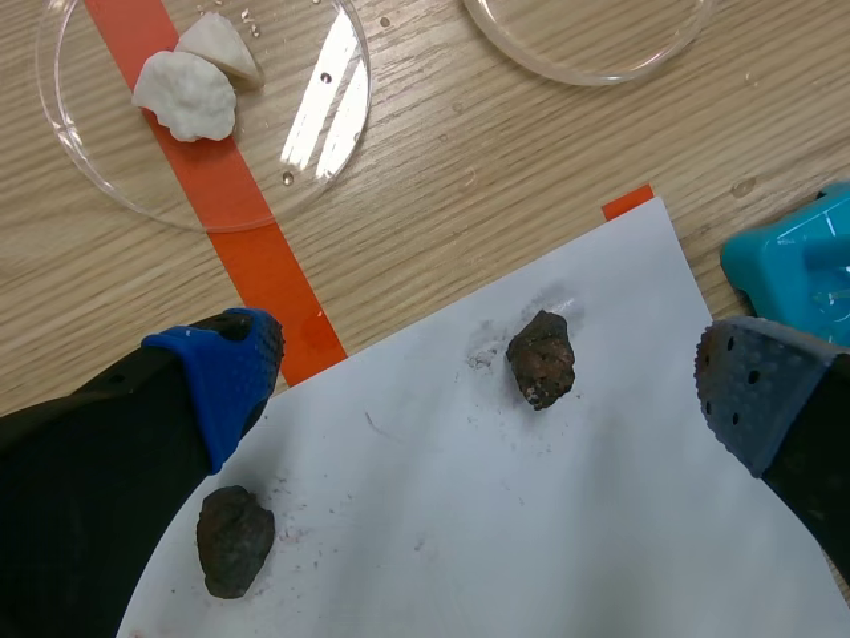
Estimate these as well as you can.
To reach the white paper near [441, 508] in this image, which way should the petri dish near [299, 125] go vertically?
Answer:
down
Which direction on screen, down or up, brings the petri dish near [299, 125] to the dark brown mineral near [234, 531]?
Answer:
down
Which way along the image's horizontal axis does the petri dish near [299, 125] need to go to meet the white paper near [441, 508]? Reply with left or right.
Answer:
right
